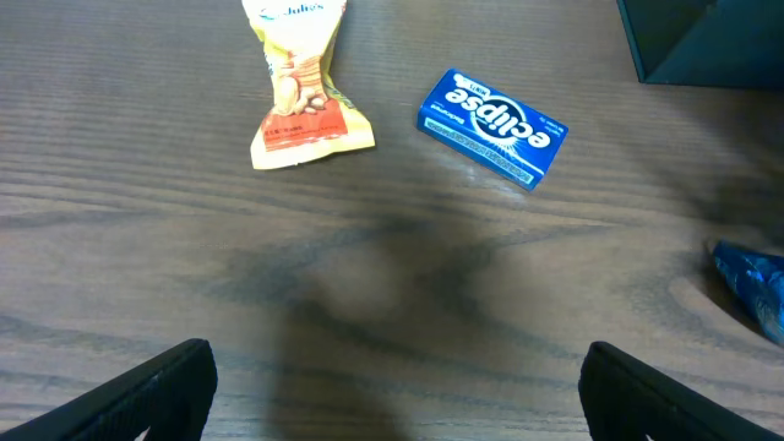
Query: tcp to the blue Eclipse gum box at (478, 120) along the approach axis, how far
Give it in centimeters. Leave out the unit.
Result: 14.7
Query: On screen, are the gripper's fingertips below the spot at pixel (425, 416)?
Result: no
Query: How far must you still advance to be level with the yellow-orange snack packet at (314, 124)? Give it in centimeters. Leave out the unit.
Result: 14.1
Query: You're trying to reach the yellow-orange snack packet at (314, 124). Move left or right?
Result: left
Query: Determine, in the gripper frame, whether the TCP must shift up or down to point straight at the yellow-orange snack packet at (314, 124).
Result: up
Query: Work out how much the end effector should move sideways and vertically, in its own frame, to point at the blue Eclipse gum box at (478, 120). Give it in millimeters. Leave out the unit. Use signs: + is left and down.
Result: [-45, -26]
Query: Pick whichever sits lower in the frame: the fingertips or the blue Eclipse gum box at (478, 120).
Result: the fingertips
